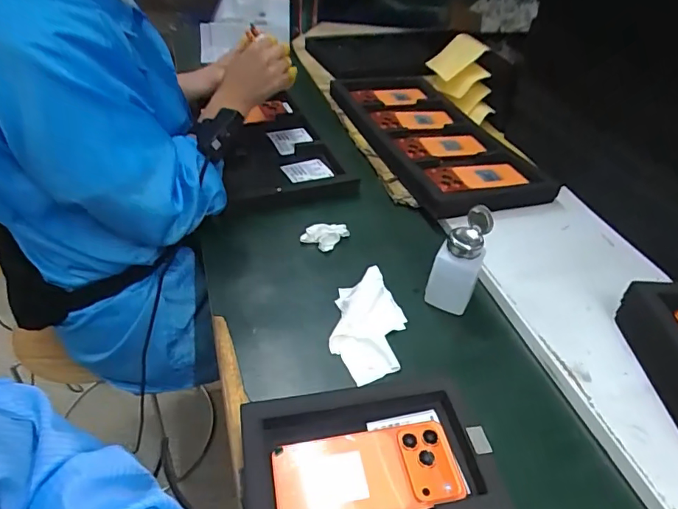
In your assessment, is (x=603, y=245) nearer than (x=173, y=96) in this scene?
No

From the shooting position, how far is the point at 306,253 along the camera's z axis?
65.1cm

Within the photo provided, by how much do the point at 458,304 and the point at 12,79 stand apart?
520 millimetres

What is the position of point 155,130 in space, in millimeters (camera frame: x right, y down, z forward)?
(-207, -140, 535)

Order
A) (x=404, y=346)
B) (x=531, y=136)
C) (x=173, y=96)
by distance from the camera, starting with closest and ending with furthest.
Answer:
(x=404, y=346)
(x=173, y=96)
(x=531, y=136)

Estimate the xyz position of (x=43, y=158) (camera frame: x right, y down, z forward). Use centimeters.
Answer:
(-31.0, -10.1, 49.6)

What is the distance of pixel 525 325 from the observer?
0.564 metres

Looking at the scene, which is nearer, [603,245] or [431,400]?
[431,400]

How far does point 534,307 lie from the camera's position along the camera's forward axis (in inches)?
23.13

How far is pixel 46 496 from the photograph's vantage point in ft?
0.937

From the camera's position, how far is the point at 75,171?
50.4 centimetres

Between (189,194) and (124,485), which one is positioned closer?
(124,485)

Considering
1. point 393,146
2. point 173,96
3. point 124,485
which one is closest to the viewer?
point 124,485

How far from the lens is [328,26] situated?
1.121 meters

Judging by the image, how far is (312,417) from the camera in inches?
17.70

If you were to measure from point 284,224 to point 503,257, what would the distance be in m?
0.306

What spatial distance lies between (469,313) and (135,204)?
41.7cm

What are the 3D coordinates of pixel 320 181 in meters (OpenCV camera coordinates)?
(-0.028, -0.113, 0.732)

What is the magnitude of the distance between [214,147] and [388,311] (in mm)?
296

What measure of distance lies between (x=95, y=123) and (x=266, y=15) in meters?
0.757

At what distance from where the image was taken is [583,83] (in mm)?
813

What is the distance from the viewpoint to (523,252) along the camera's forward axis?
65.6 cm
